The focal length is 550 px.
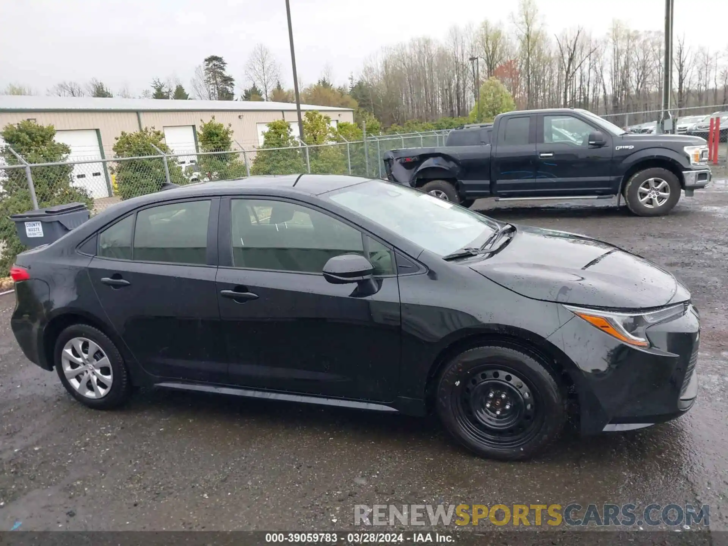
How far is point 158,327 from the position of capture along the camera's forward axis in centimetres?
372

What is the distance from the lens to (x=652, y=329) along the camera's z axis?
9.33 ft

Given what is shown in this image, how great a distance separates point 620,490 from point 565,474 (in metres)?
0.27

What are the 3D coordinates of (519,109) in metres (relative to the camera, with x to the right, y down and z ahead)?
(16.06, -16.93, 57.12)

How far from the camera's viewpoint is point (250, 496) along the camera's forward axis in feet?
9.73

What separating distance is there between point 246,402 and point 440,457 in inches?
62.5

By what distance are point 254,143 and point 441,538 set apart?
1554 inches

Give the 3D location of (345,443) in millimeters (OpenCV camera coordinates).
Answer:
(-111, 1055, 3410)

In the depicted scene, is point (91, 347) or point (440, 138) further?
point (440, 138)

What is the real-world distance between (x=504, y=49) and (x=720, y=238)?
5547 cm

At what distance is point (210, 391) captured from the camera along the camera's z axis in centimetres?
370

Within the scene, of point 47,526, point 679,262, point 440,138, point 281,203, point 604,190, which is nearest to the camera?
point 47,526

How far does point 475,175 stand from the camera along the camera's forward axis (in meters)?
10.6

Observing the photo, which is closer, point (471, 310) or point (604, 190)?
point (471, 310)

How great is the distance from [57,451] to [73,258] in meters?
1.33

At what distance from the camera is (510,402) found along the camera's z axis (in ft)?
9.83

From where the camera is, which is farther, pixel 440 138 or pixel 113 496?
pixel 440 138

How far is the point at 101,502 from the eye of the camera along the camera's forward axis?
3023 mm

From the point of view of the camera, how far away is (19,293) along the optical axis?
4137mm

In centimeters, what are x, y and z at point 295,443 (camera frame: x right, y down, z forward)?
(-43, 107, 345)

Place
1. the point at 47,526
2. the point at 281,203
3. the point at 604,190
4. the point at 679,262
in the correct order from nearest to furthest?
the point at 47,526, the point at 281,203, the point at 679,262, the point at 604,190

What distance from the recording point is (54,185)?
986cm

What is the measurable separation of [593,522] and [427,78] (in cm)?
6527
